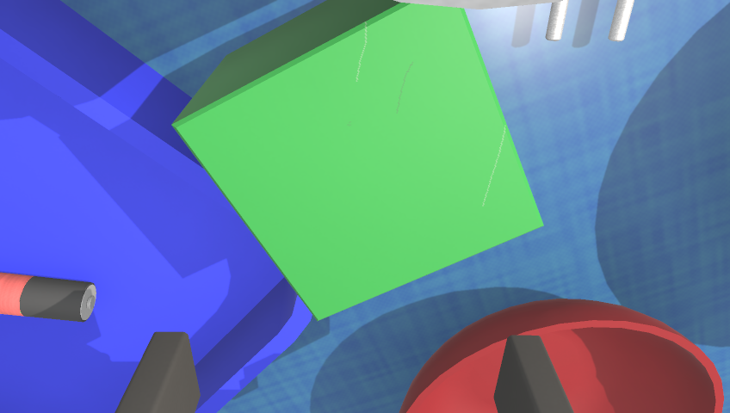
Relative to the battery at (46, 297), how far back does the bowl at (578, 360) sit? 0.048 m
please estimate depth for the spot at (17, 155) 0.159 m
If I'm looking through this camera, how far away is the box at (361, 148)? 0.102 m
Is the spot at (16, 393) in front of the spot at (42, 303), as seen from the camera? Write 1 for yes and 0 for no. 0
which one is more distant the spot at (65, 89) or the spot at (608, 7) The spot at (608, 7)
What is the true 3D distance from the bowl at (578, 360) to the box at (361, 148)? 0.172 m
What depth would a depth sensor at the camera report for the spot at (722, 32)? 0.156 m
